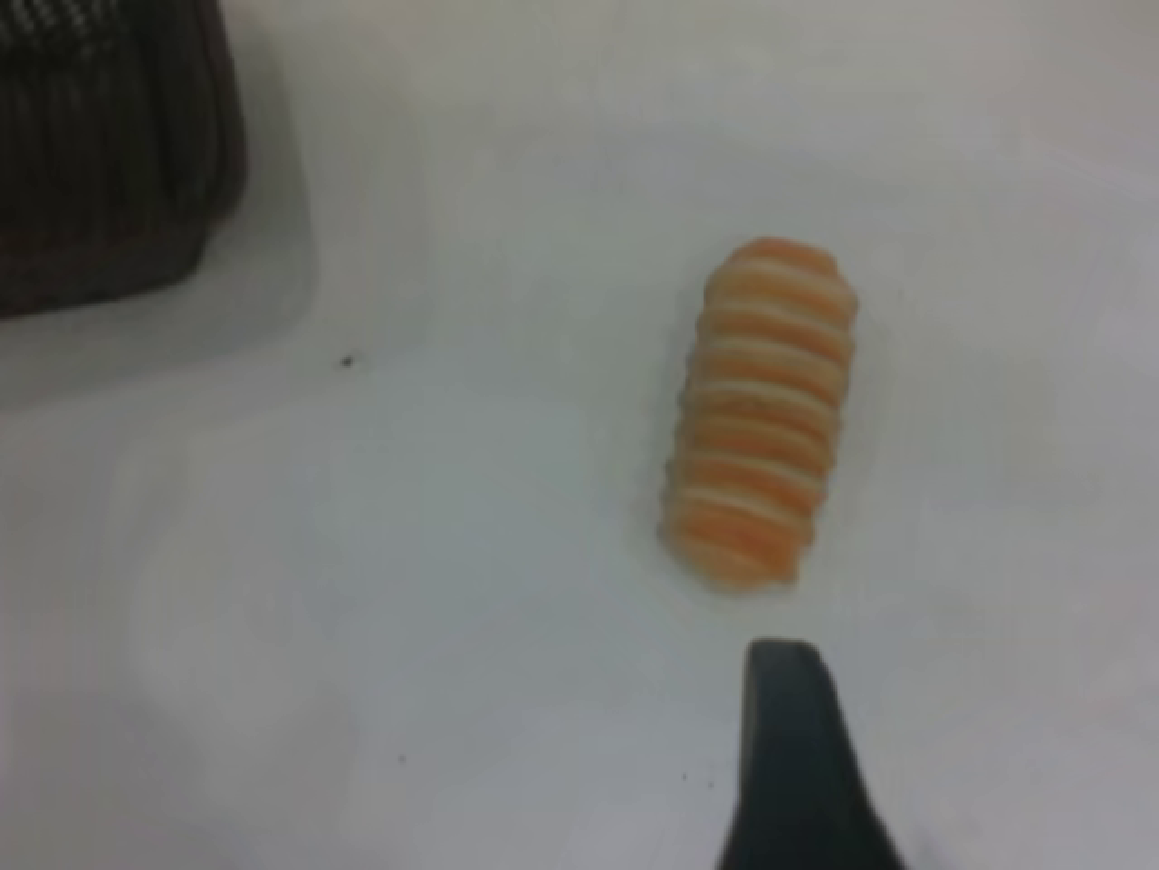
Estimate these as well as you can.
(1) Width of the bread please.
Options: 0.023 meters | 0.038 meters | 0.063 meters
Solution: 0.063 meters
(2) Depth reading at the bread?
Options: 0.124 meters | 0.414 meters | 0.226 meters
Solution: 0.414 meters
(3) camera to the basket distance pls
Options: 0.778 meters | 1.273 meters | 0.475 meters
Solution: 0.475 meters
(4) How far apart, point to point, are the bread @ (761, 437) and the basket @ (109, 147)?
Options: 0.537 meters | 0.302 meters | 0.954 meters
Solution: 0.302 meters
